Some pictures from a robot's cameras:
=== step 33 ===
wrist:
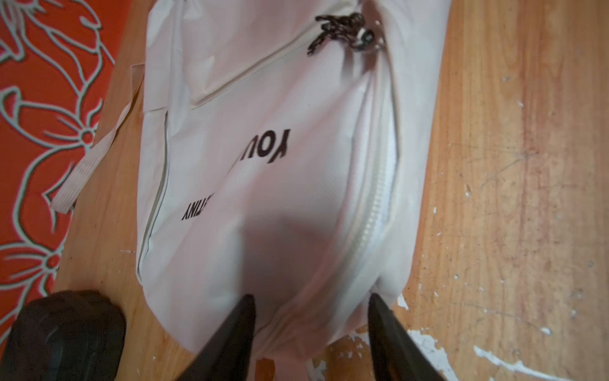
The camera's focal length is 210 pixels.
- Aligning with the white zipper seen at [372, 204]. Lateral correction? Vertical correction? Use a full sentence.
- To aim the arm at the white zipper seen at [372, 204], jog it 2.4 cm right and 4.5 cm up.
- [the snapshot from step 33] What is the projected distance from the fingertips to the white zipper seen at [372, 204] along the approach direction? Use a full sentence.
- The forward distance from the fingertips along the tool axis to the white zipper seen at [372, 204] is 0.7 cm.
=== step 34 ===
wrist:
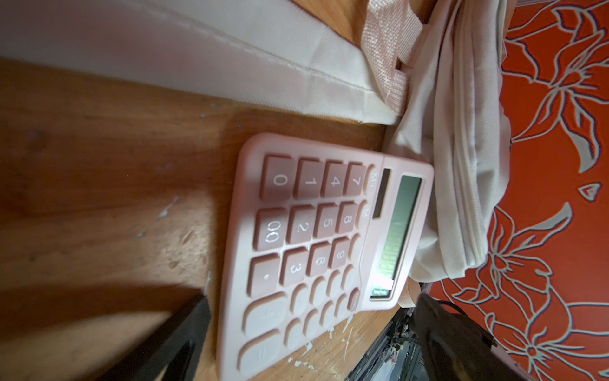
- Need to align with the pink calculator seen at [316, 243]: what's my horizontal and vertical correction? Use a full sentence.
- To face the pink calculator seen at [316, 243] head-on, the hand should translate 0.5 cm right and 1.1 cm up.
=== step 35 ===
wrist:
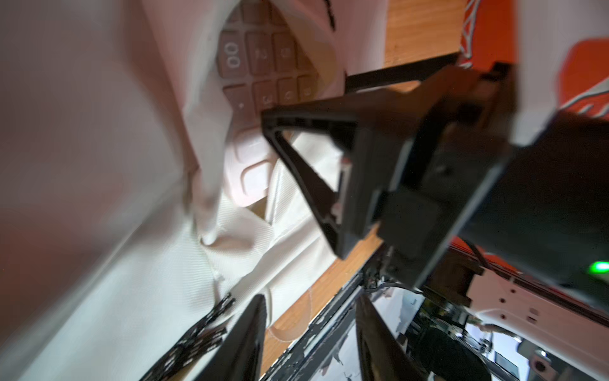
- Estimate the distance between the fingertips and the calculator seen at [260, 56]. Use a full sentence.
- The distance separating the calculator seen at [260, 56] from the fingertips is 12.4 cm.
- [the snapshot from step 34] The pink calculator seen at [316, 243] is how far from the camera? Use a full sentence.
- The distance from the camera to the pink calculator seen at [316, 243] is 11.2 cm.
